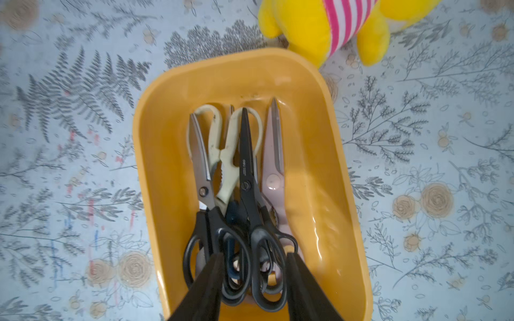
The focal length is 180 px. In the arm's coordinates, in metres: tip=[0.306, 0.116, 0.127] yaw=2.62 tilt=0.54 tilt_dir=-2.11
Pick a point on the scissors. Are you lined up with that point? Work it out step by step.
Scissors: pixel (213, 232)
Where the gripper would land: (254, 226)
Error right in the picture ≈ -0.038 m
Error up in the picture ≈ -0.004 m
Picture right, in the arm's axes = (cos(yaw), sin(yaw)) = (cos(2.62), sin(2.62)) = (-0.867, 0.498)
Picture up, in the arm's axes = (-sin(yaw), cos(yaw)) = (-0.498, -0.867)
Move = error right × picture right + error up × picture up = -0.038 × (-0.867, 0.498) + (-0.004) × (-0.498, -0.867) = (0.035, -0.015) m
Target = tip + move = (0.306, 0.116) + (0.035, -0.015) = (0.341, 0.101) m
Distance to move = √(0.035² + (-0.015)²) = 0.038 m
Lined up (within 0.02 m)? 0.038 ≥ 0.02, so no
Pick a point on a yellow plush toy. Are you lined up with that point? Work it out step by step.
Yellow plush toy: pixel (318, 25)
Where the gripper would land: (254, 226)
Error right in the picture ≈ 0.051 m
Error up in the picture ≈ 0.158 m
Picture right, in the arm's axes = (cos(yaw), sin(yaw)) = (cos(2.62), sin(2.62)) = (-0.867, 0.498)
Picture up, in the arm's axes = (-sin(yaw), cos(yaw)) = (-0.498, -0.867)
Move = error right × picture right + error up × picture up = 0.051 × (-0.867, 0.498) + 0.158 × (-0.498, -0.867) = (-0.123, -0.112) m
Target = tip + move = (0.306, 0.116) + (-0.123, -0.112) = (0.183, 0.004) m
Distance to move = √((-0.123)² + (-0.112)²) = 0.166 m
Lined up (within 0.02 m)? 0.166 ≥ 0.02, so no
